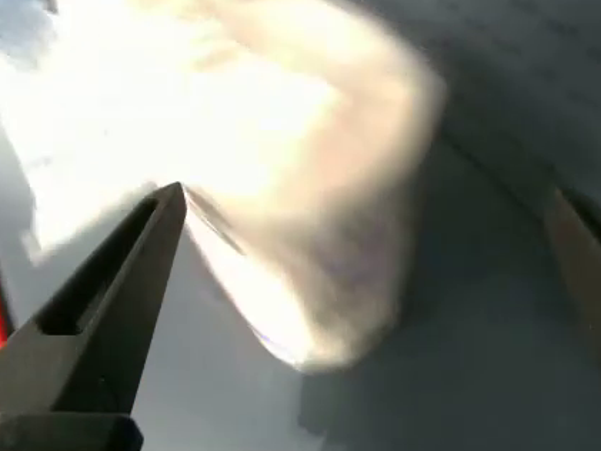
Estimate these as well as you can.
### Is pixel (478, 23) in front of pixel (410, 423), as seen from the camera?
no

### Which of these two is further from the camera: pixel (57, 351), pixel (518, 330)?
pixel (518, 330)

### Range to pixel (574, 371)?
23.2 cm

